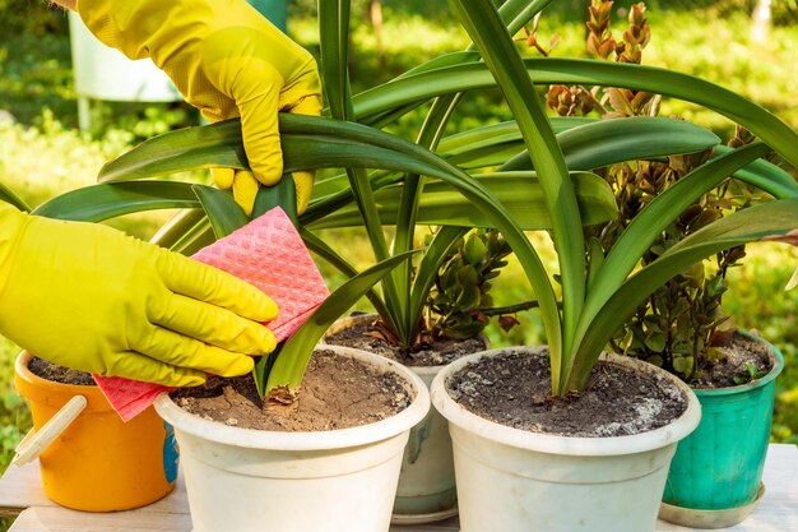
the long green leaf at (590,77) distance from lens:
1.16 m
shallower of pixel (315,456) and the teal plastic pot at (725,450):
Pixel (315,456)
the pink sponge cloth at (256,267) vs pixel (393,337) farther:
Pixel (393,337)
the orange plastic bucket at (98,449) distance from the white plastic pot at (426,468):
0.27 m
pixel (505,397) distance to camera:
1.17 m
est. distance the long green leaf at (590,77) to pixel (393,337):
0.31 m
